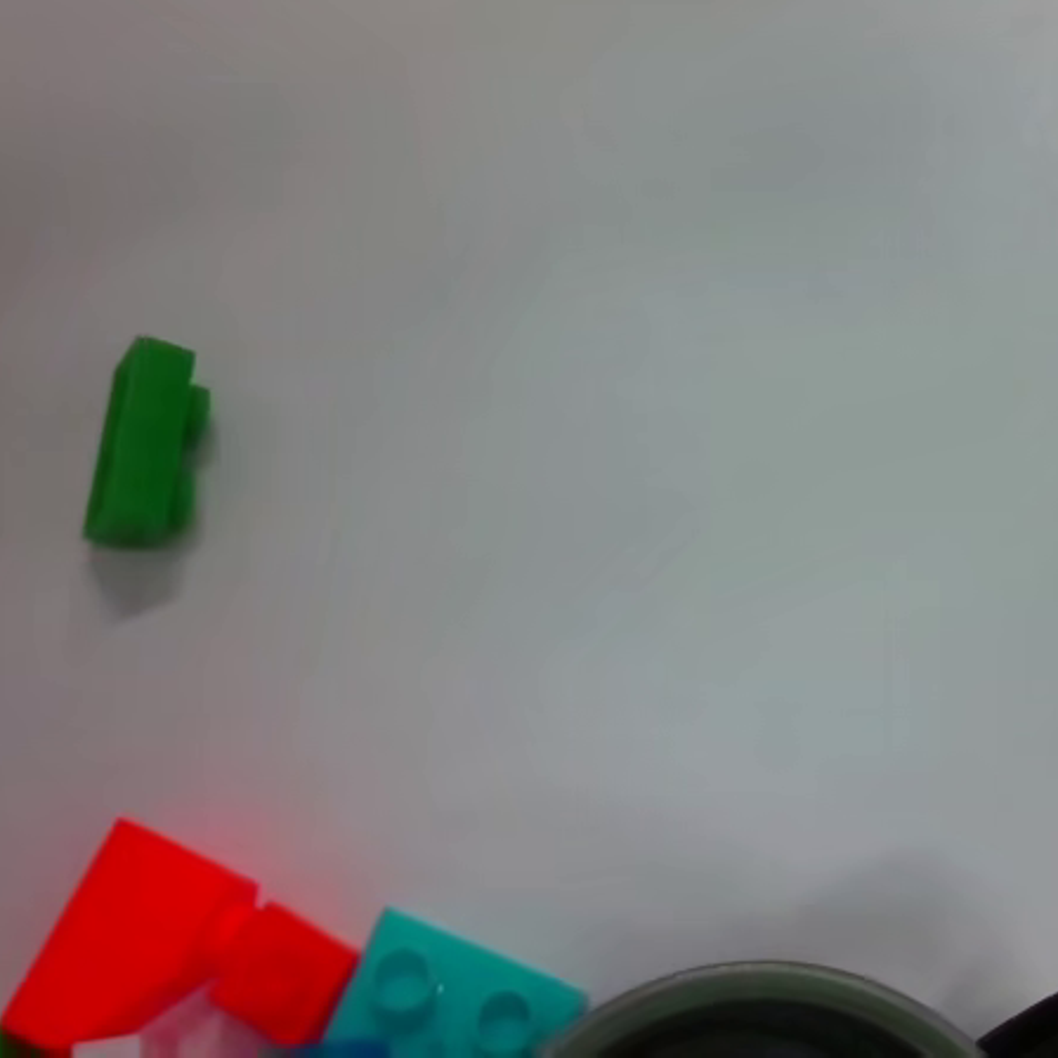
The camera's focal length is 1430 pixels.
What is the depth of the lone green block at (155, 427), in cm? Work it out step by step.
True size: about 3.4 cm
Opposite edges: (133, 549), (172, 342)
Size in pixels = sqrt((172 - 133)^2 + (549 - 342)^2) = 211 px
Distance = focal length * true size / size in pixels = 1430 * 3.4 / 211 = 23.0 cm
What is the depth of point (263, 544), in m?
0.236
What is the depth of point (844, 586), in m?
0.232
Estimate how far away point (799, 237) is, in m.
0.256
